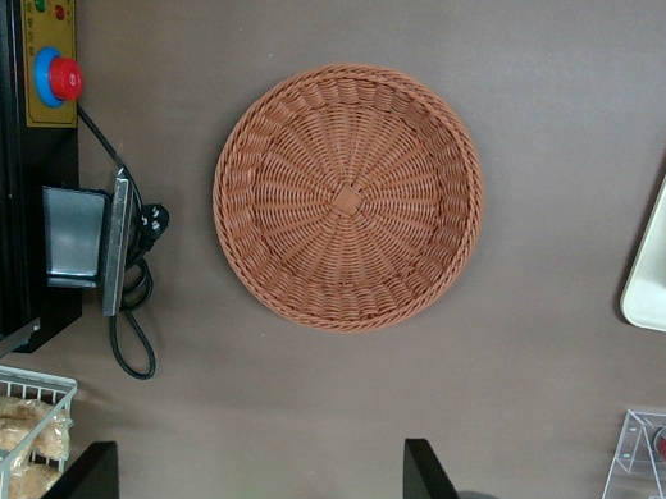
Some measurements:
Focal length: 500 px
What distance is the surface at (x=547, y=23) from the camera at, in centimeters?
55.0
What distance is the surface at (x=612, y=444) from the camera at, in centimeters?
67.3
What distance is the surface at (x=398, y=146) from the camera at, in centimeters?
56.4
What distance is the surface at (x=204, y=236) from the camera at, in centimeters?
60.2
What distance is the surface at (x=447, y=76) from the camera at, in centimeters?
56.2
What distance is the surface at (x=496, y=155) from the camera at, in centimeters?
58.2
